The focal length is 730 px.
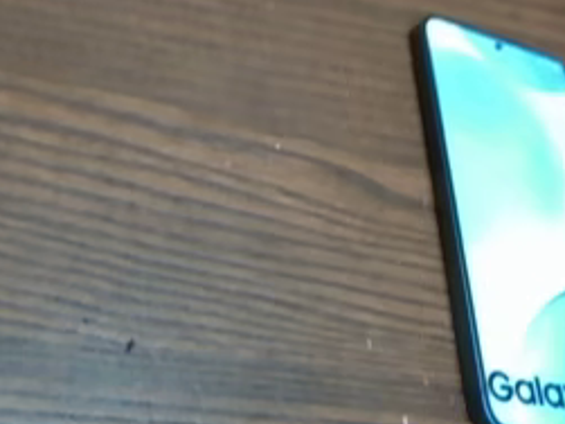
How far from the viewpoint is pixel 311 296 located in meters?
0.205

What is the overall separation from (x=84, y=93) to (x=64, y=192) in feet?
0.106

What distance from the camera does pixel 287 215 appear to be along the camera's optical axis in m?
0.214

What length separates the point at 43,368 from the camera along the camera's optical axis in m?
0.164

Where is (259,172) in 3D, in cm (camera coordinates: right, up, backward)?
(-0.7, 1.2, -21.7)

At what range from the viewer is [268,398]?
18.5cm

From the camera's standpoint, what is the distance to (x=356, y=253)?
0.720ft

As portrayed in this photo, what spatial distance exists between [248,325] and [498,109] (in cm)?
13.6

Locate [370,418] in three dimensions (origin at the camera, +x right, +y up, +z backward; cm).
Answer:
(2.3, -5.4, -19.7)

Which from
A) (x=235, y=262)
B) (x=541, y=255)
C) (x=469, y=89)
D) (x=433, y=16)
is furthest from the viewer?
(x=433, y=16)

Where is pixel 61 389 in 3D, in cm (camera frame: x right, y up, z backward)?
(-4.9, -3.9, -16.4)

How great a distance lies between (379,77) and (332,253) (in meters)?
0.078

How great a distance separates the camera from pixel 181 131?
0.210 m

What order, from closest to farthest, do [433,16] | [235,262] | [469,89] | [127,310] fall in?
1. [127,310]
2. [235,262]
3. [469,89]
4. [433,16]

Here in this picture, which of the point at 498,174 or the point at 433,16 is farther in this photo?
the point at 433,16

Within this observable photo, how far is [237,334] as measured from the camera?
7.46 inches

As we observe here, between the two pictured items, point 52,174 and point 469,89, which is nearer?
point 52,174

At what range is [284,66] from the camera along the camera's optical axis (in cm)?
24.2

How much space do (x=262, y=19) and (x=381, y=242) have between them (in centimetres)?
8.6

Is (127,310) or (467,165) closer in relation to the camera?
(127,310)

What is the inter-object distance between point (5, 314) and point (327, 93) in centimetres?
12.8

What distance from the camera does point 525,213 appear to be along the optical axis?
250 mm

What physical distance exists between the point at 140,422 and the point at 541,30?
0.253 meters
